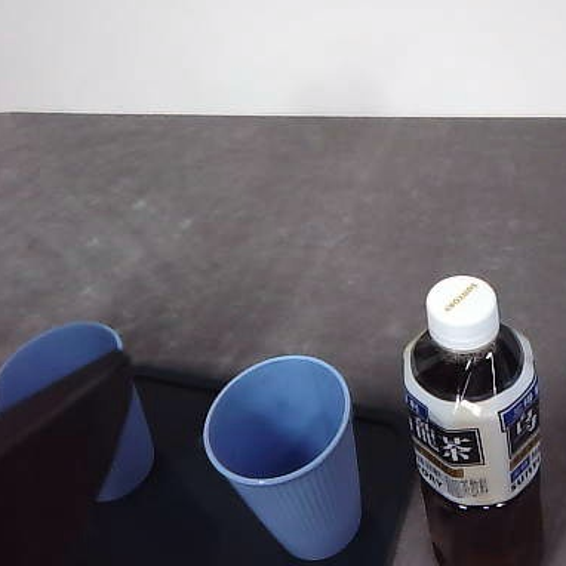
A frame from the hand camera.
the blue cup @ (277, 428) depth value	42.1 centimeters.
gripper-frame vertical shift to the blue cup @ (277, 428)	21.0 centimeters down.
jaws-to-bottle @ (471, 384) translation	4.7 centimeters right / 10.3 centimeters down / 13.6 centimeters forward.
L/R of the blue cup @ (277, 428) w.r.t. gripper	Left.
